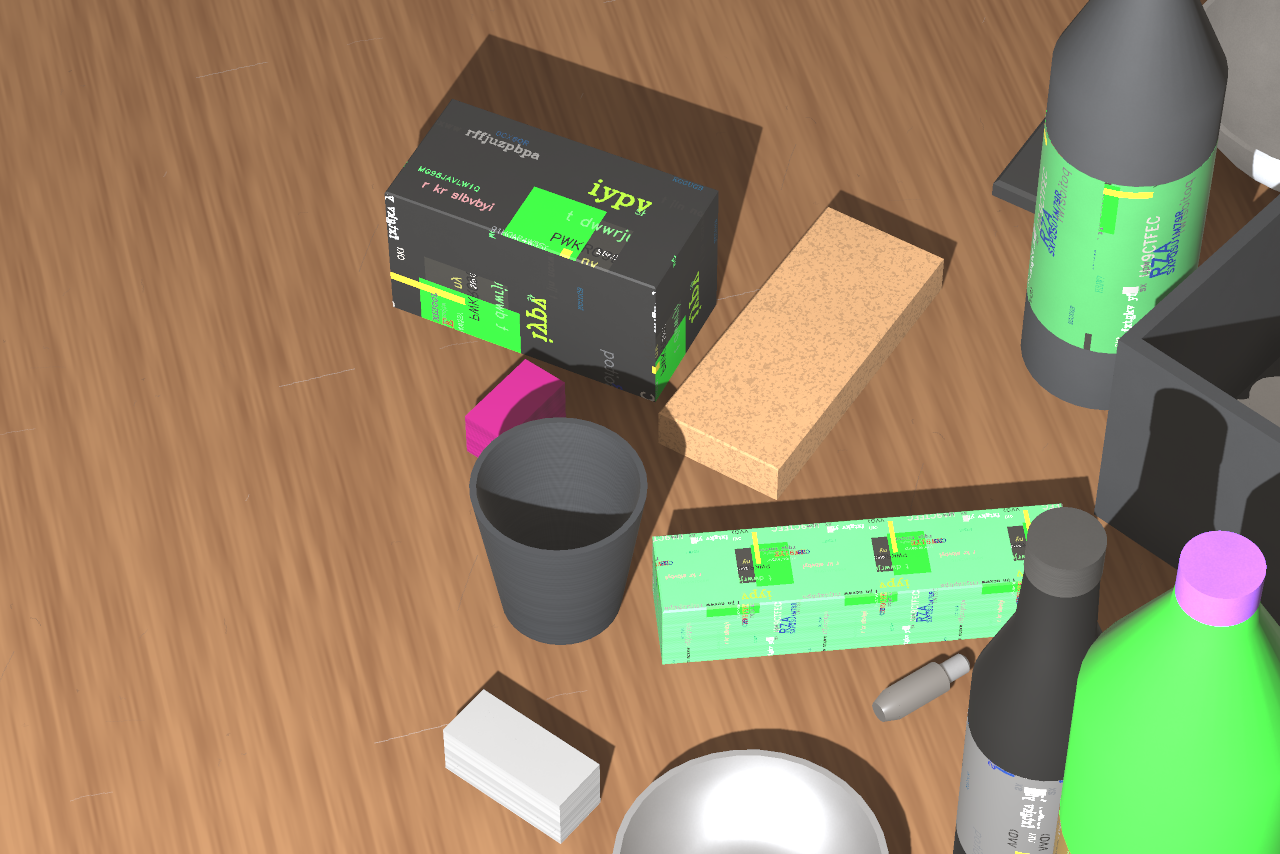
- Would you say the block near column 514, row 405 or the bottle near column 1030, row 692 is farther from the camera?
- The block.
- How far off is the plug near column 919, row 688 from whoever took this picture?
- 169 cm.
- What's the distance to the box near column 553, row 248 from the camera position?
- 176 cm.
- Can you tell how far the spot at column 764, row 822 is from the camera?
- 165 cm.
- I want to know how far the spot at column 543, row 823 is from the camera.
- 165 cm.
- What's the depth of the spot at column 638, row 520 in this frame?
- 167 cm.
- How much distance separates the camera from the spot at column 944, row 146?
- 192 cm.
